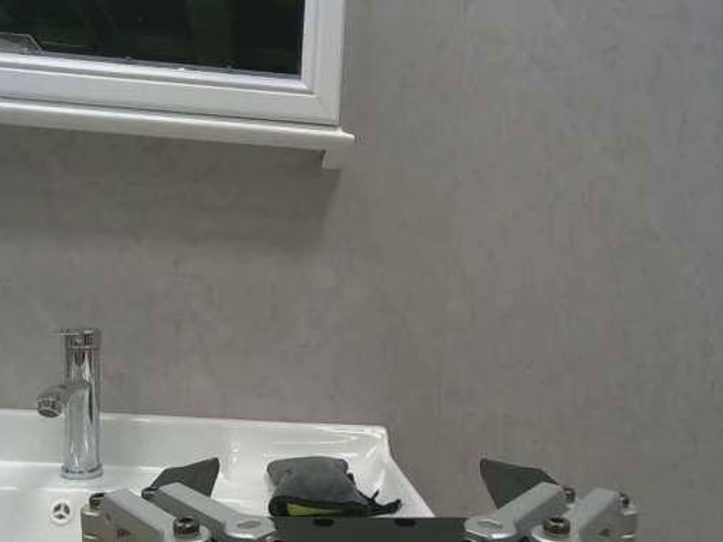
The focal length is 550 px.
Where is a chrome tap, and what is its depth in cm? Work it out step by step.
Position in the image: (79, 402)
Edge pixels: (67, 329), (70, 479)
Span in the image = √((70 - 67)² + (479 - 329)²) = 150 px
Real span ≈ 18.9 cm
Depth = focal length × real span / span in the image = 550 × 18.9 / 150 = 69.3 cm
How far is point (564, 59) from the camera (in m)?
0.772
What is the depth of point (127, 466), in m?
0.729
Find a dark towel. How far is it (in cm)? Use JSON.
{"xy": [317, 484], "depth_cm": 58.8}
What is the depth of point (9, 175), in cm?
72.7
